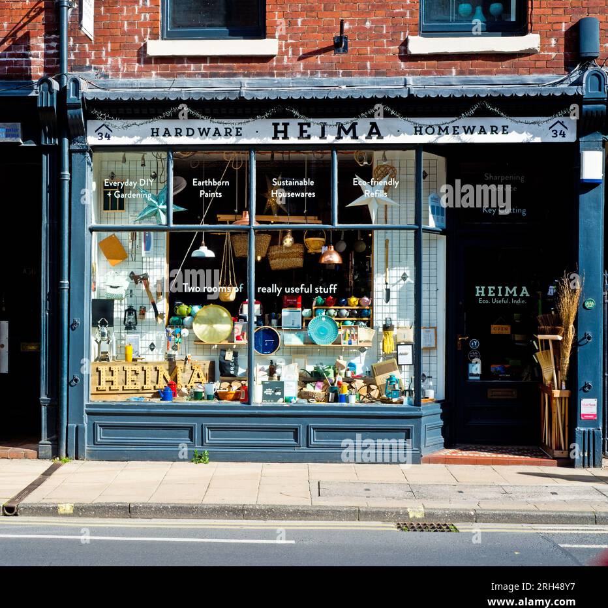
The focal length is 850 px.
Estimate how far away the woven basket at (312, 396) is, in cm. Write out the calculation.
Opposite edges: (297, 395), (327, 398)
Actual size ≈ 39.8 cm
Size in the image = √((327 - 297)² + (398 - 395)²) = 30 px
Distance = focal length · actual size / size in the image = 850 · 39.8 / 30 = 1127.7 cm
